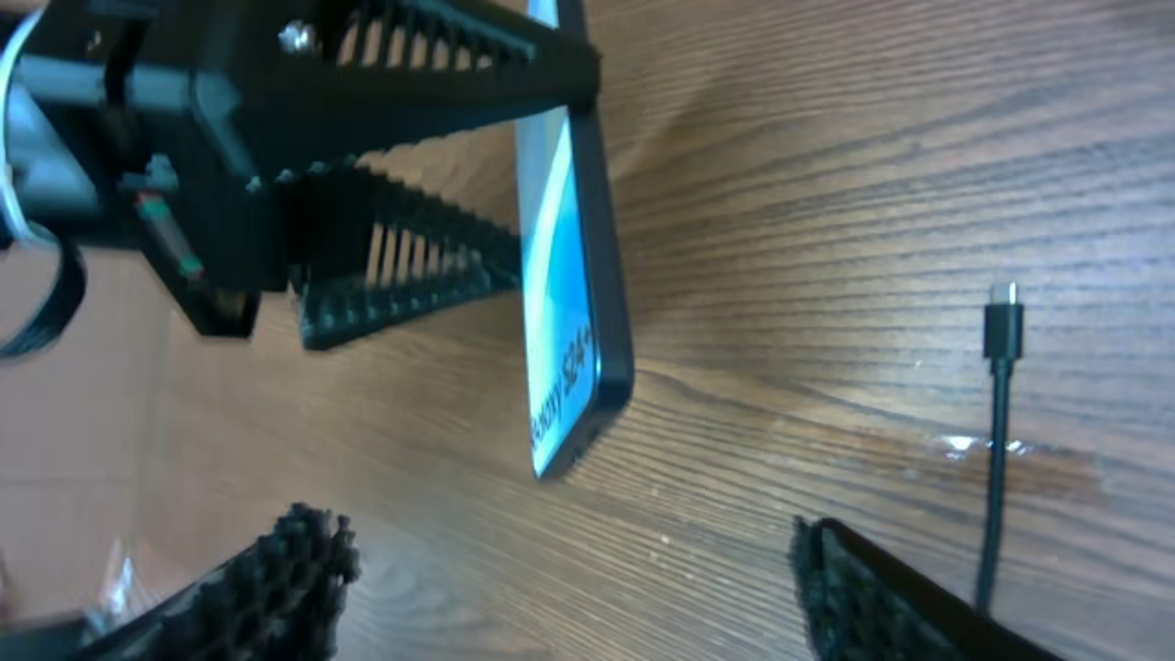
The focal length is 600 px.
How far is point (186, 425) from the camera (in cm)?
65.9
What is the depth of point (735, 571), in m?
0.265
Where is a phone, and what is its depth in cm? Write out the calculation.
Pixel: (573, 276)
Endpoints: (565, 108), (585, 451)
Size in the image = sqrt((585 - 565)^2 + (451 - 108)^2) = 344 px
Physical size ≈ 8.2 cm
Distance = focal length * physical size / size in the image = 600 * 8.2 / 344 = 14.3 cm
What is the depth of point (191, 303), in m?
0.158
